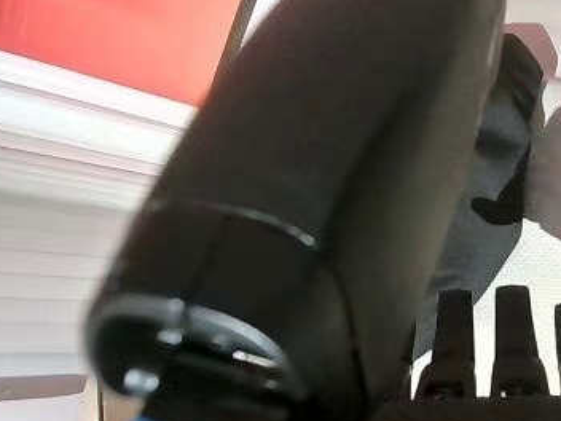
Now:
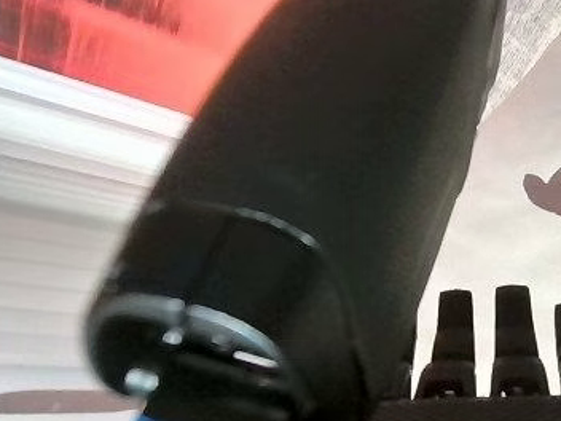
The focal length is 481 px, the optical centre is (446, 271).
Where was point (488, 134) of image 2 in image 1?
hidden
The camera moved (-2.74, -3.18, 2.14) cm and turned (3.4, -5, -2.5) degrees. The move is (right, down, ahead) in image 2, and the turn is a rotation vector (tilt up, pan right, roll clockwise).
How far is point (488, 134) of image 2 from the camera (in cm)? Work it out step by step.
Match in image 1: hidden, so can't triangulate
Depth by eye ≈ 49.4 cm
